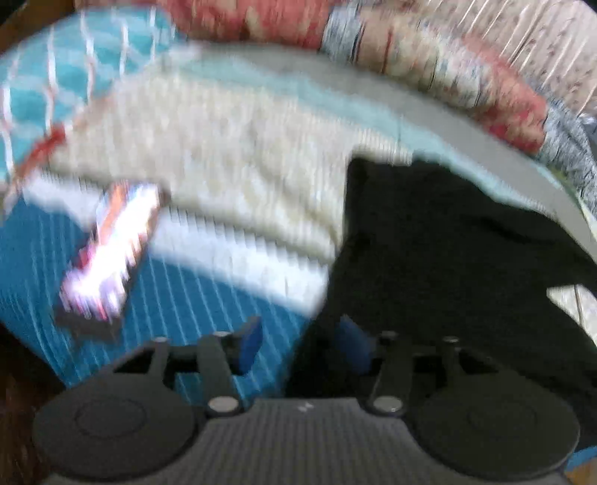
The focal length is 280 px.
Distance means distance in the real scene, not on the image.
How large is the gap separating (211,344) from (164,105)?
0.36 metres

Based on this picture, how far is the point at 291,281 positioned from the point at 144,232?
13.1 cm

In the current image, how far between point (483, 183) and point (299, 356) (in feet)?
1.39

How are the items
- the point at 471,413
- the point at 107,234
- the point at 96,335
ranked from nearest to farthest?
the point at 471,413 → the point at 96,335 → the point at 107,234

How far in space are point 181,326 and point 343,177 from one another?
21.5 cm

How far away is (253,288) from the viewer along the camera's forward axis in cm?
20.4

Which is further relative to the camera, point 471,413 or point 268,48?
point 268,48

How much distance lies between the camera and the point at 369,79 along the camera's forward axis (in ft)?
1.55

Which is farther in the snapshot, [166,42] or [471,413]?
[166,42]

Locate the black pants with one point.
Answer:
[447,254]

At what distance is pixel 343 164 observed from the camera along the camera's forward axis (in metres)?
0.30

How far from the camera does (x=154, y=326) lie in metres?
0.17

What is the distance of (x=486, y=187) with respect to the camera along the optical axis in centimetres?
39.1

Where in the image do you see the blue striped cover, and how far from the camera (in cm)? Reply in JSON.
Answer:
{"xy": [179, 317], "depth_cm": 17.7}

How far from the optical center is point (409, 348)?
0.291 ft

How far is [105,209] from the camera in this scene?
209mm

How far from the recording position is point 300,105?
36.2 cm

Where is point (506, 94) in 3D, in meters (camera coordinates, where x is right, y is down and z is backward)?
(0.472, -0.380, -0.438)

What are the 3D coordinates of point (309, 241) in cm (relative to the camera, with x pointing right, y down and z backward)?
(0.4, -1.3, -23.6)
